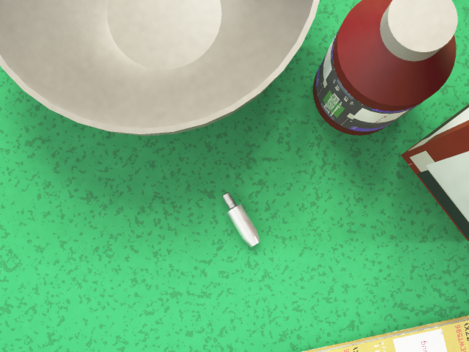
Distance of the bottle seen at [385, 62] from the lens? [mm] Number only. 257
I'd like the distance from the camera to the plug seen at [241, 221]. [mm] Number only. 346
how far away is the bottle seen at [385, 62] from the plug seen at [241, 221]
[mm] Number only. 137
Guess how far the spot at [78, 344] is from the lens. [mm] Number only. 350
Tell me how far into the scene the spot at [49, 59] sits, measured from the camera. [mm] Number only. 332
